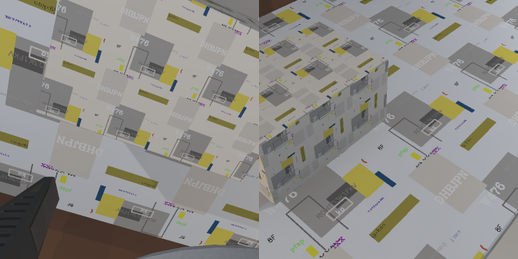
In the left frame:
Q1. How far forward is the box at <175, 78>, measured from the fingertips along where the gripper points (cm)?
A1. Around 11.3 cm to go.

